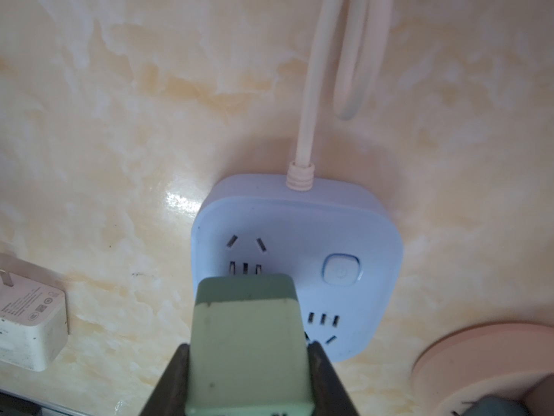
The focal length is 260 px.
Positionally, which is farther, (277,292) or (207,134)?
(207,134)

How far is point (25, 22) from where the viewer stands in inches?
4.03

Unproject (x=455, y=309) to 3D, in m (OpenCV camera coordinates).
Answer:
(0.108, 0.059, 0.170)

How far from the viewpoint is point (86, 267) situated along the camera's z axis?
16.5cm

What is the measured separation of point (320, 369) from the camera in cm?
7.9

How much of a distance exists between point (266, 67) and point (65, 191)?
5.28 inches

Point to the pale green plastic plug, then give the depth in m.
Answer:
(245, 320), 0.091 m

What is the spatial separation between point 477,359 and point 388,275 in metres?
0.10

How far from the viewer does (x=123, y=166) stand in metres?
0.13

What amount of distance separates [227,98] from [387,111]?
0.07 meters

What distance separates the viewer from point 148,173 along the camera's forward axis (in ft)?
0.44

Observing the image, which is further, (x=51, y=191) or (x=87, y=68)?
(x=51, y=191)

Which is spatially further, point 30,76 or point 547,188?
point 547,188

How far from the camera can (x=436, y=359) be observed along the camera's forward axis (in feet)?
0.58

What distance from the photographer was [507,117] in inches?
4.73

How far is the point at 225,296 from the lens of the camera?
97 mm

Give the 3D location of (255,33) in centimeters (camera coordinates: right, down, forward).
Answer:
(-1.0, -6.7, 10.6)

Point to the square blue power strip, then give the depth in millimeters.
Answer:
[298, 221], 111 millimeters

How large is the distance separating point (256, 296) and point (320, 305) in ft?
0.14
